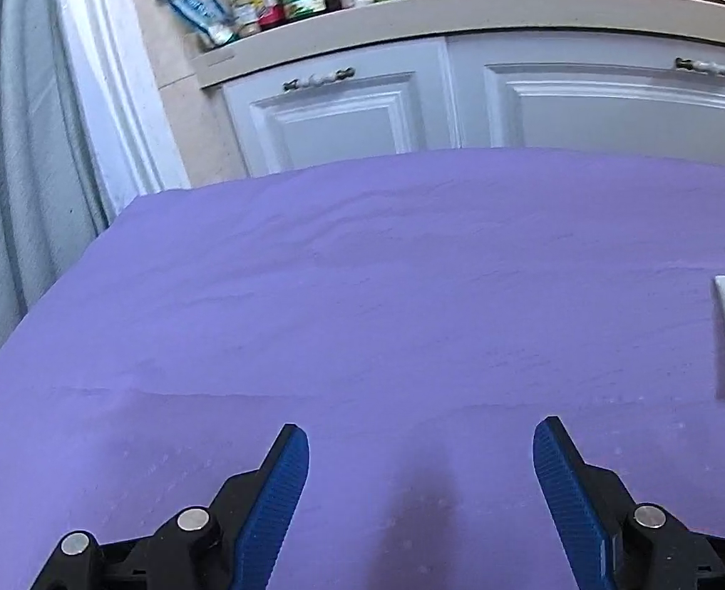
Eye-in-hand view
- Is the surface at [614, 163] farther from the camera than the surface at [78, 103]? Yes or no?
- No
- Quick one: depth of the surface at [532, 492]? Roughly is fine.
- 14 centimeters
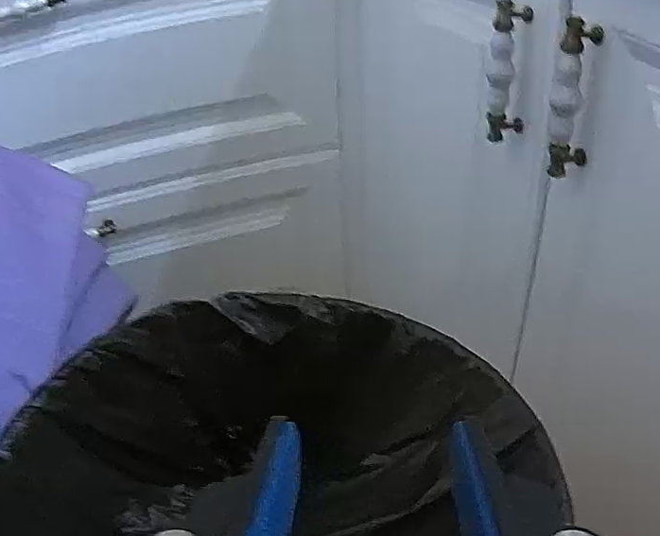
- Is the surface at [559, 484] farther from the camera than the surface at [218, 392]? Yes or no?
- No
- Quick one: depth of the surface at [136, 378]? Roughly is fine.
- 32 centimeters
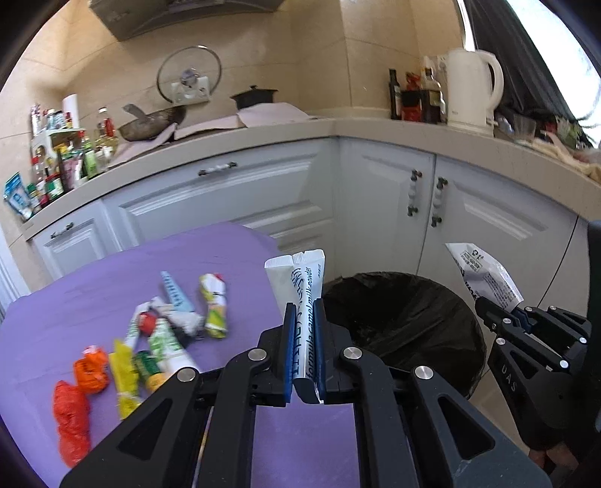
- Is the surface at [219, 70] farther from the camera than the surface at [457, 131]? Yes or no?
- Yes
- Quick one: depth of the surface at [500, 267]? Roughly is fine.
- 14 centimeters
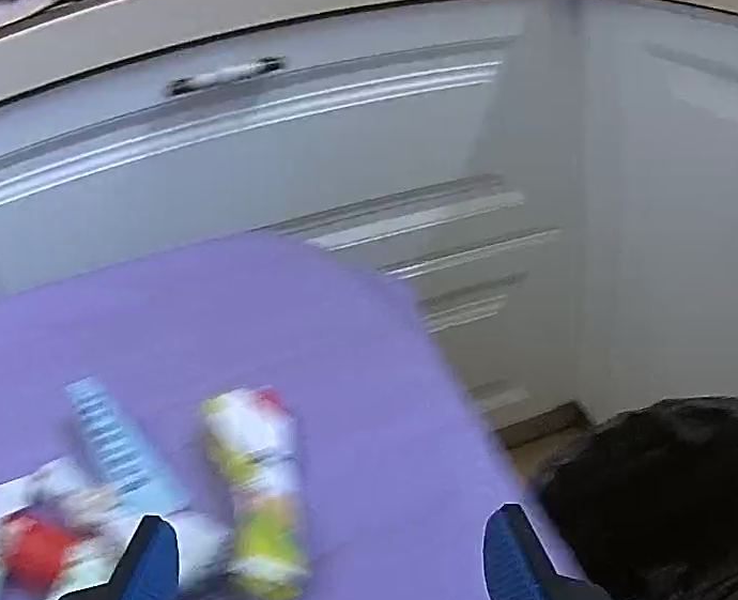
- Is the surface at [527, 258] farther from the camera than the surface at [633, 109]? Yes or no?
- Yes
- Quick one: depth of the surface at [606, 290]? Roughly is fine.
- 84 centimeters
